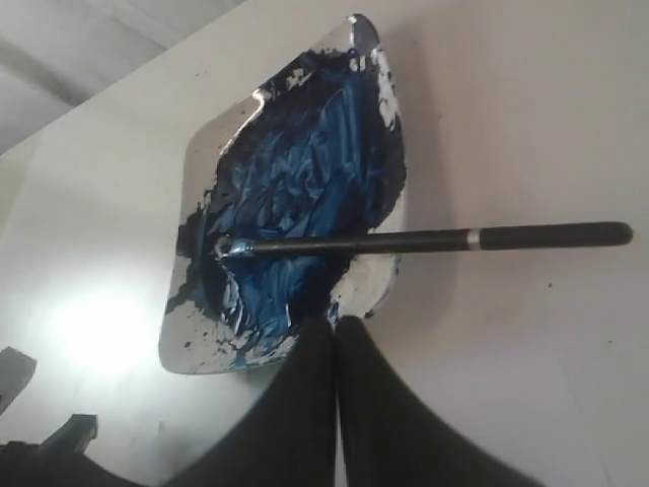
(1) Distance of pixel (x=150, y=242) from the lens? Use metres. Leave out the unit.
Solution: 0.519
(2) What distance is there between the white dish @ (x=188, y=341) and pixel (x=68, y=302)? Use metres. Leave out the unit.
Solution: 0.334
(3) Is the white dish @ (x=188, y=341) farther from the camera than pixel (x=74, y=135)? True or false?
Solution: False.
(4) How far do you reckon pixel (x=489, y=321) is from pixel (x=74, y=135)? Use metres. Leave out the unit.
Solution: 0.846
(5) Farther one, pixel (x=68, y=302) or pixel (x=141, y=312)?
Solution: pixel (x=68, y=302)
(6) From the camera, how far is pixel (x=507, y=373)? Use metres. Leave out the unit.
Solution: 0.221
